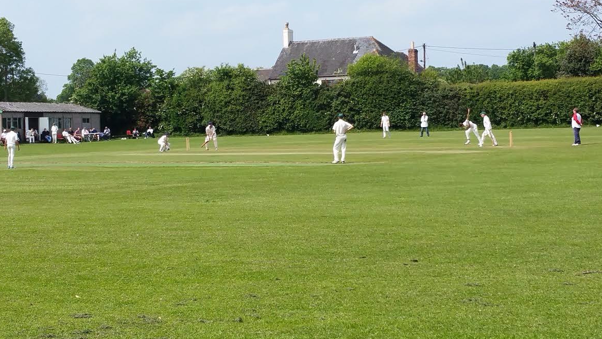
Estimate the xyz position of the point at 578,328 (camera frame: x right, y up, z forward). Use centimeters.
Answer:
(248, -142, 661)

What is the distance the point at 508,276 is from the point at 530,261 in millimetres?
974

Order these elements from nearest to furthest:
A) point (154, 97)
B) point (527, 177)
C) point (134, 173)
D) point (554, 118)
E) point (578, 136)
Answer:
1. point (527, 177)
2. point (134, 173)
3. point (578, 136)
4. point (554, 118)
5. point (154, 97)

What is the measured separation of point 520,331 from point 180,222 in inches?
328

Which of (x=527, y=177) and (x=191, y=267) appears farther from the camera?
(x=527, y=177)

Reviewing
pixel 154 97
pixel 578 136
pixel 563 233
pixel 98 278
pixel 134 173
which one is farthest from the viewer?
pixel 154 97

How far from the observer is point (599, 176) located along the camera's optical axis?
20272 mm

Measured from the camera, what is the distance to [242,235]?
40.1 ft

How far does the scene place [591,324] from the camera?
22.1ft

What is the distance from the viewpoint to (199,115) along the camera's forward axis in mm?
69745

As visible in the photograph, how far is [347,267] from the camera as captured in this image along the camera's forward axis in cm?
950

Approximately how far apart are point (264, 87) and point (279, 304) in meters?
61.2

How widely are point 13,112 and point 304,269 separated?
61957 mm

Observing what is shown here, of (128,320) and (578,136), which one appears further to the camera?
(578,136)

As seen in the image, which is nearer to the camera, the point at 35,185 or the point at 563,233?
the point at 563,233

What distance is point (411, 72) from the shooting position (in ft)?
213

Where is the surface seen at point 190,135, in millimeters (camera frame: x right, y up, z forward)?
(-10427, 3226, 70188)

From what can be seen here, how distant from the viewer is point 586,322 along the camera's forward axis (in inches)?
267

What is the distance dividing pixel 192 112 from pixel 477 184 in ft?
173

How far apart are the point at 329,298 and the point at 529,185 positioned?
12029mm

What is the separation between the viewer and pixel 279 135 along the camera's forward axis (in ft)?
216

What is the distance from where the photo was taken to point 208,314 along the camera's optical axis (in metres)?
7.39

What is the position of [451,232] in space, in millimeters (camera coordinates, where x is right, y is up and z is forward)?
(2432, -1012, 12003)
